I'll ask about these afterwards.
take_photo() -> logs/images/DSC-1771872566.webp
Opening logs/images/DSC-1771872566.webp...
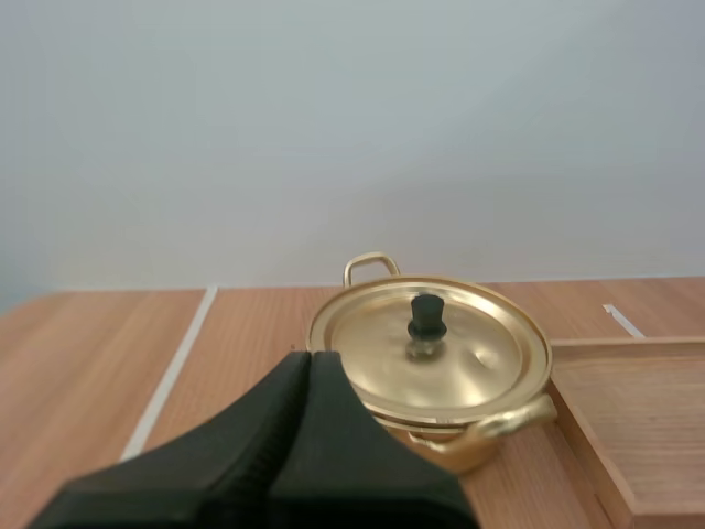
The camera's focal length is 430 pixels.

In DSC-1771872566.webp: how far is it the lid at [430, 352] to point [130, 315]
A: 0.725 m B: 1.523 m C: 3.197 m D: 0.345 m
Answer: D: 0.345 m
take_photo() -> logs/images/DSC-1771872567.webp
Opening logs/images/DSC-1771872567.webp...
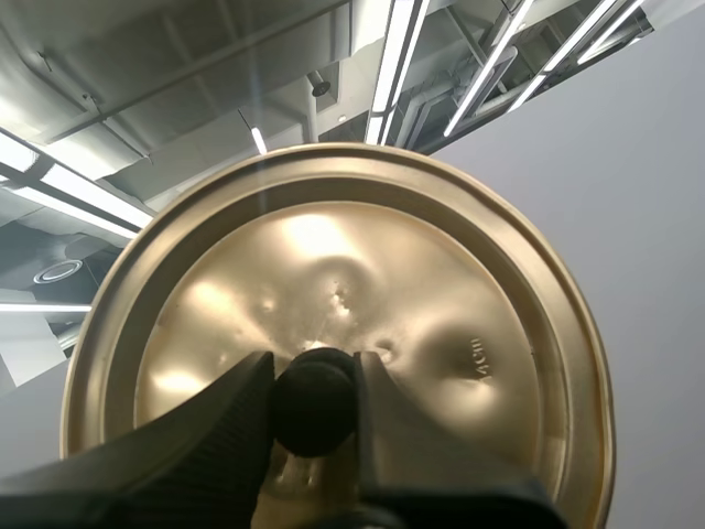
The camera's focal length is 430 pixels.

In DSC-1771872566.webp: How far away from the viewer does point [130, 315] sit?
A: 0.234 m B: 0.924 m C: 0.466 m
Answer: C: 0.466 m
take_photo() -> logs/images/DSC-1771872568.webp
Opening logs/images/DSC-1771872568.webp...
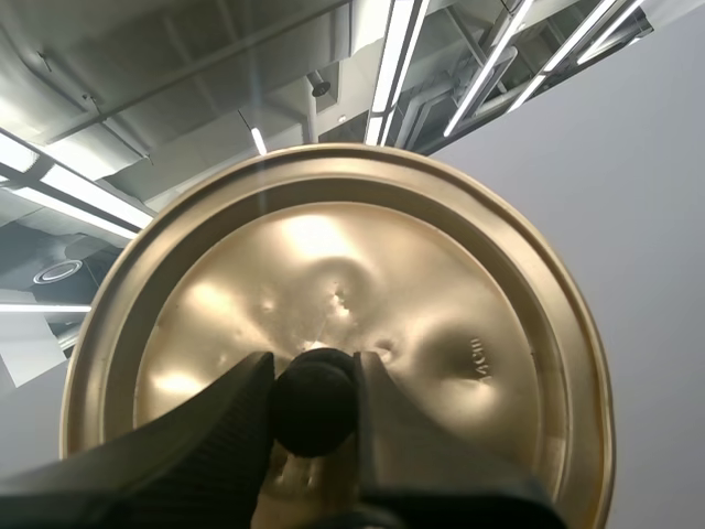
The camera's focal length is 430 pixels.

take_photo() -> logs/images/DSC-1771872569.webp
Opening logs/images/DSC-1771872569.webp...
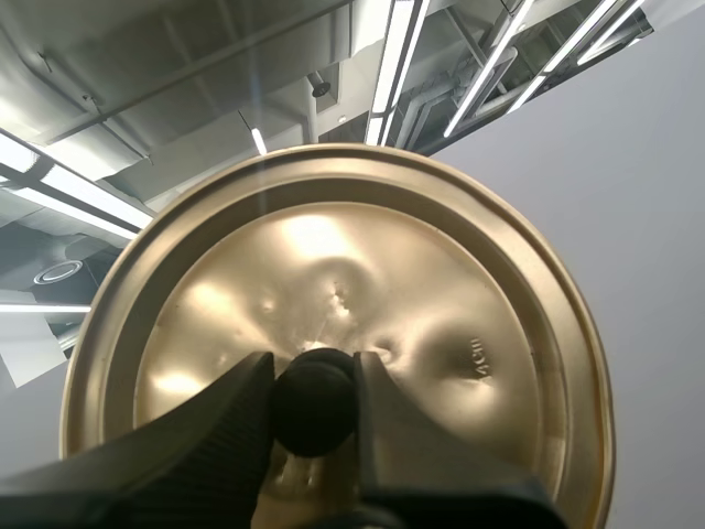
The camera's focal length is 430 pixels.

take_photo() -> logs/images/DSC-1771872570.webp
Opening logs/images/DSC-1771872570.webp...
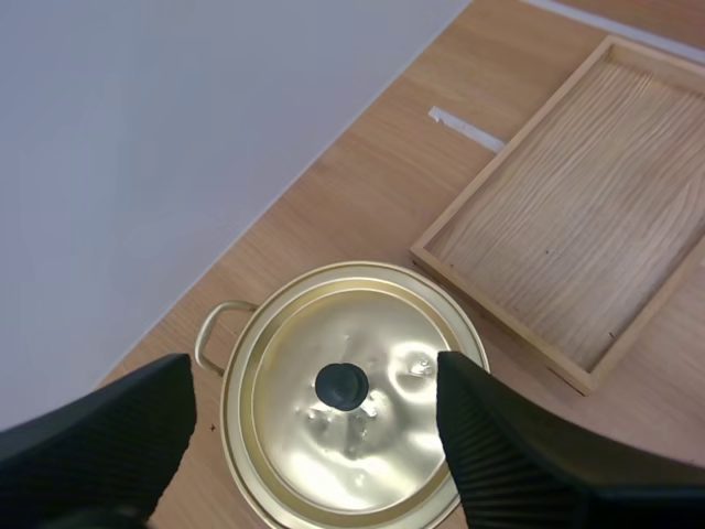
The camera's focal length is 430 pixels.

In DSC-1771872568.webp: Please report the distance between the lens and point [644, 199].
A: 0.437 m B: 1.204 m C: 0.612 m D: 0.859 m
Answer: C: 0.612 m
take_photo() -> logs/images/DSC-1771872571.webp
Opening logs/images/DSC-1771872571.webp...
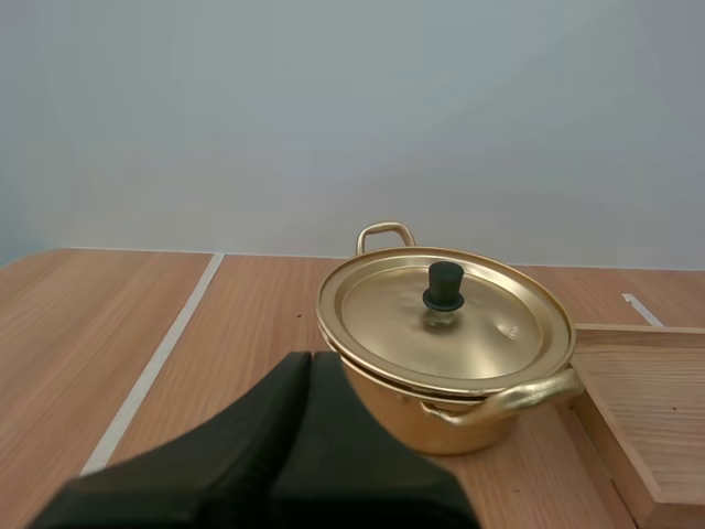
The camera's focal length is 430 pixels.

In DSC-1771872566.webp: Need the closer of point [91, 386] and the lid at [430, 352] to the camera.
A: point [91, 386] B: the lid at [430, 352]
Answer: B: the lid at [430, 352]
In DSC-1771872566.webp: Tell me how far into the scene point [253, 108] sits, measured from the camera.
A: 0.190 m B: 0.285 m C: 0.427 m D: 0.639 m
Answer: C: 0.427 m
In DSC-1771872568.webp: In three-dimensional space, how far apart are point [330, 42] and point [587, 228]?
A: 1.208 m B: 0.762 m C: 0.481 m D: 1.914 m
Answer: D: 1.914 m
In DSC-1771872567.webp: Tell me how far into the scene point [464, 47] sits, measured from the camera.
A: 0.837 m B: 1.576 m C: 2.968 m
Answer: C: 2.968 m
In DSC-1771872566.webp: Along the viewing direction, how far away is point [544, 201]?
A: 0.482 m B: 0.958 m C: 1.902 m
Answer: A: 0.482 m
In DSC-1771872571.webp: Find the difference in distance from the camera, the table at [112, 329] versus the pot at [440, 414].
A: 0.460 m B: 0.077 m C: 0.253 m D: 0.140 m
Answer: D: 0.140 m
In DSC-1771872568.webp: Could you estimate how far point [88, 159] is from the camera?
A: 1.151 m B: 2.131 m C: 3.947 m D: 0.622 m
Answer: B: 2.131 m
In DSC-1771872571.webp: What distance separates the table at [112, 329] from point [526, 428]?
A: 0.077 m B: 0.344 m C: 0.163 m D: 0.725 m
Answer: B: 0.344 m
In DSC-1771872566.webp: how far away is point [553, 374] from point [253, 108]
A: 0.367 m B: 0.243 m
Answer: A: 0.367 m
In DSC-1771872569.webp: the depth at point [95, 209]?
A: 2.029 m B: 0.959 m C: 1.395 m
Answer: C: 1.395 m
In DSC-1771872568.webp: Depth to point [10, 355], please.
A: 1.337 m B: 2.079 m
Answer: B: 2.079 m
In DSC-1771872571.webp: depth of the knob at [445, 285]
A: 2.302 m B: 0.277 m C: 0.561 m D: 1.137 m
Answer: B: 0.277 m
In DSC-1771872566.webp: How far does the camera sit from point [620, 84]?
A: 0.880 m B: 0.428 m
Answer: B: 0.428 m
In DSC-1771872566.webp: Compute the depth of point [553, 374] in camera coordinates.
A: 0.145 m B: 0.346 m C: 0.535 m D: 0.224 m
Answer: B: 0.346 m
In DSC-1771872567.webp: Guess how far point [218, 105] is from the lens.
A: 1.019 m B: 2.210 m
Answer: B: 2.210 m
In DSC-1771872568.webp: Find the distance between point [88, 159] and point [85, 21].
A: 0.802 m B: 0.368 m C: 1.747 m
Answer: A: 0.802 m
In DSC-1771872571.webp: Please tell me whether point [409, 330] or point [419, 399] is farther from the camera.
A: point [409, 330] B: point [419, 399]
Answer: A: point [409, 330]
